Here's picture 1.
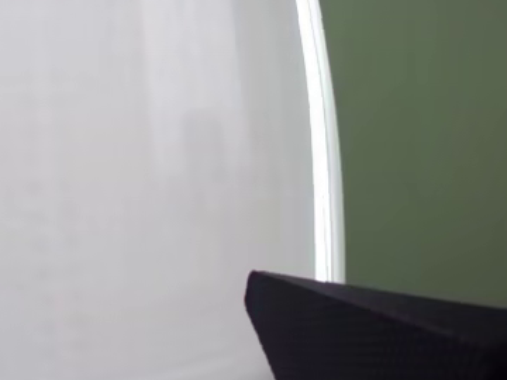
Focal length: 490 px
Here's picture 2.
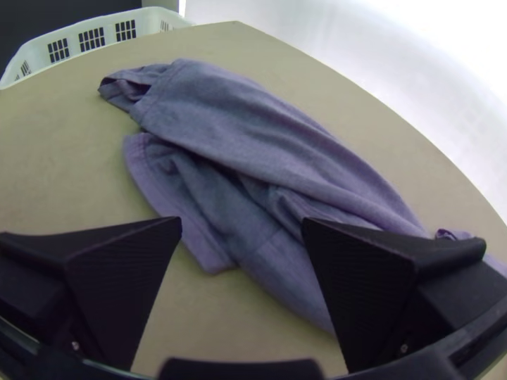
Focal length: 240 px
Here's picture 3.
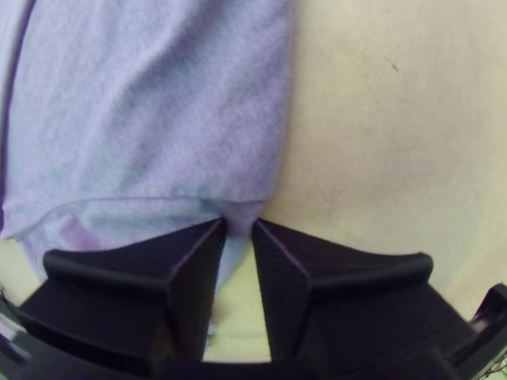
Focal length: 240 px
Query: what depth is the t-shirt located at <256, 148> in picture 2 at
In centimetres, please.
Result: 19.2 cm
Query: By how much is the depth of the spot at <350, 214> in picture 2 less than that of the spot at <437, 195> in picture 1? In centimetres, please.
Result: 70.8 cm
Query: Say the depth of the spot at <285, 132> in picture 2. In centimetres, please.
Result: 20.0 cm
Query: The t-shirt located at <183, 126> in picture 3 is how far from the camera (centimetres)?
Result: 9.5 cm
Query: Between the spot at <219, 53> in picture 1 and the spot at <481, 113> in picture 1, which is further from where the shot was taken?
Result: the spot at <481, 113> in picture 1
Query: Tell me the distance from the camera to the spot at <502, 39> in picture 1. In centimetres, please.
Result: 92.5 cm
